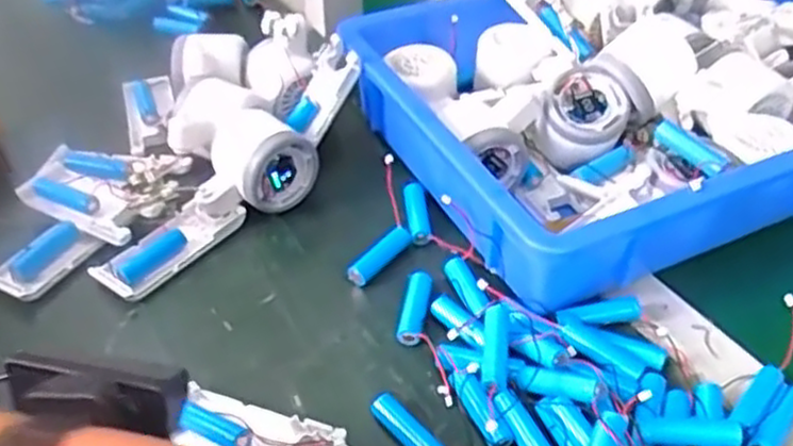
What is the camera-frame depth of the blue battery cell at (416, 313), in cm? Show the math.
Edges: (423, 271), (407, 346)
True size across the line of sight: about 4.7 cm
Size in the image = sqrt((423 - 407)^2 + (346 - 271)^2) = 77 px
Focal length: about 780 px
Depth = focal length * true size / size in the image = 780 * 4.7 / 77 = 47.6 cm
